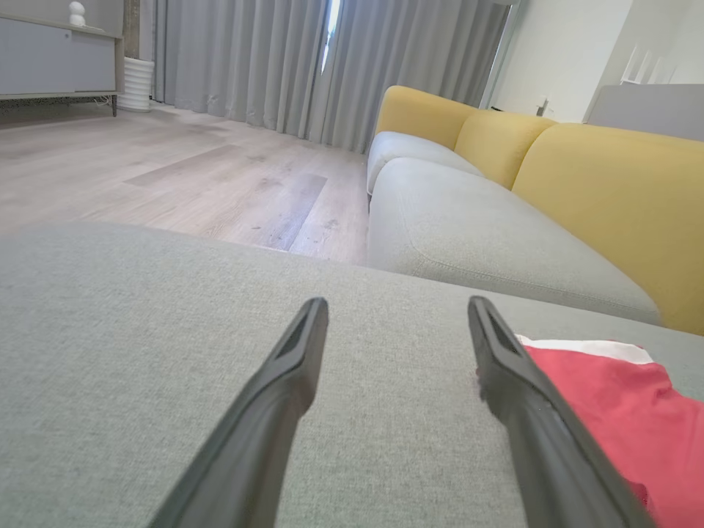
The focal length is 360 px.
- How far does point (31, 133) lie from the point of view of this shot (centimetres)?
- 181.6 cm
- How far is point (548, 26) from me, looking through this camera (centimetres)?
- 218.2 cm
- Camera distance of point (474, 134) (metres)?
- 2.266 m
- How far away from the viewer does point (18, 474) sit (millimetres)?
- 159 mm
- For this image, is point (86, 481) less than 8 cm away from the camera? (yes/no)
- No
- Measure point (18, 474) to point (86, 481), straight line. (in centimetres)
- 2.8 cm
